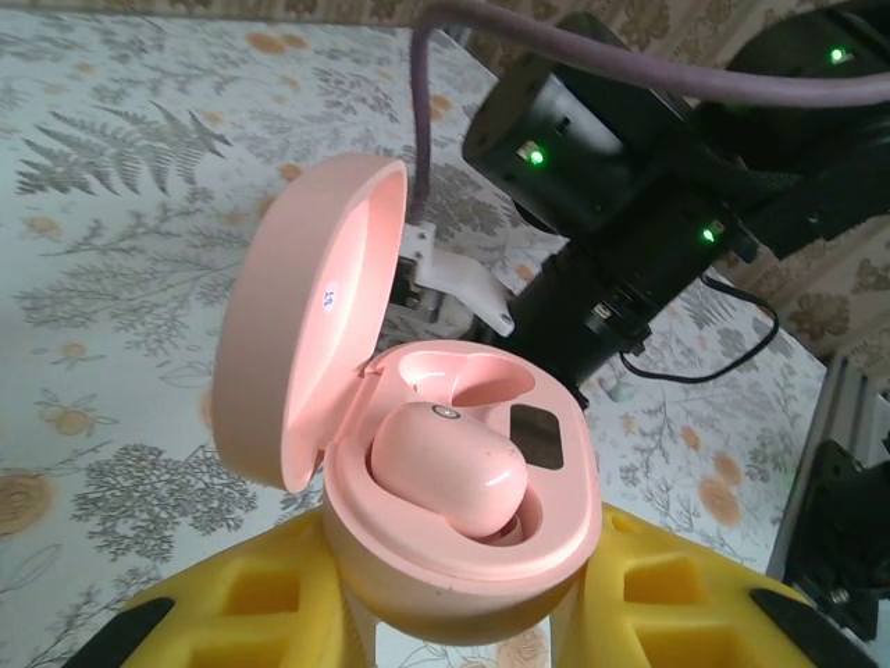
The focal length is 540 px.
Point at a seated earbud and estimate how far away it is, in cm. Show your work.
Location: (437, 458)
Edges: (381, 427), (518, 504)
Size in the image = sqrt((518 - 381)^2 + (504 - 427)^2) = 157 px
True size ≈ 2.0 cm
Depth = focal length * true size / size in the image = 540 * 2.0 / 157 = 6.9 cm
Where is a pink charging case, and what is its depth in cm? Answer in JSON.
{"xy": [459, 576], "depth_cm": 6.1}
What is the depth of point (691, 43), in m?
0.673
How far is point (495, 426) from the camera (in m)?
0.085
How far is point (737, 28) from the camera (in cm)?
63.9
